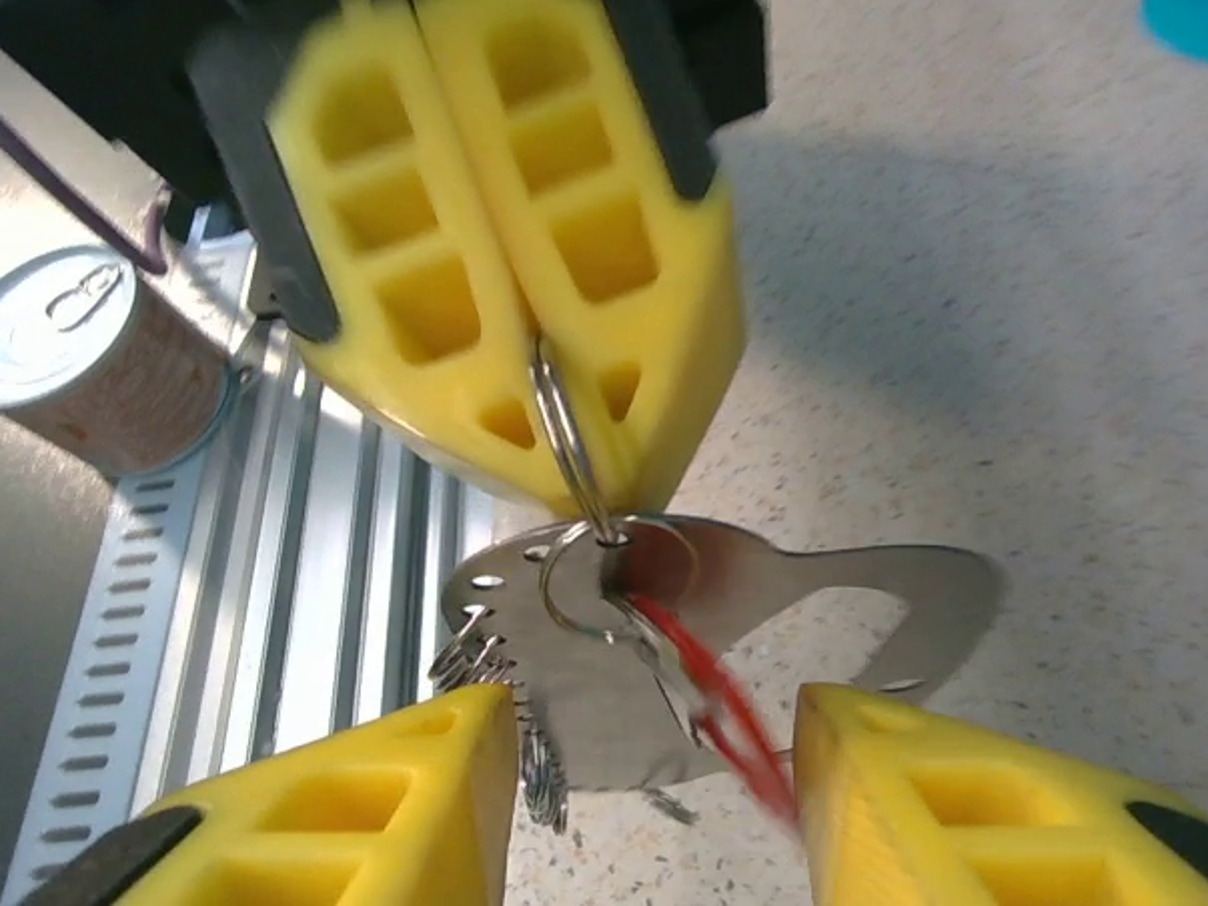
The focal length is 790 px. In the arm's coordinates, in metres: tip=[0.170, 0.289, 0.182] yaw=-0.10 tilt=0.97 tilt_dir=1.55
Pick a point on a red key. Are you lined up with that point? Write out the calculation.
Red key: at (706, 690)
Spot straight below the gripper: (718, 810)
Error right in the image ≈ 0.006 m
Error up in the image ≈ 0.004 m
Image right, in the arm's axes = (cos(yaw), sin(yaw)) = (cos(-0.10), sin(-0.10)) = (0.995, -0.100)
Image up, in the arm's axes = (-sin(yaw), cos(yaw)) = (0.100, 0.995)
Move = error right × image right + error up × image up = 0.006 × (0.995, -0.100) + 0.004 × (0.100, 0.995) = (0.006, 0.003) m
Goal = tip + move = (0.170, 0.289) + (0.006, 0.003) = (0.176, 0.292) m
Distance to move = √(0.006² + 0.003²) = 0.007 m
Lined up (within 0.02 m)? 0.007 < 0.02, so yes
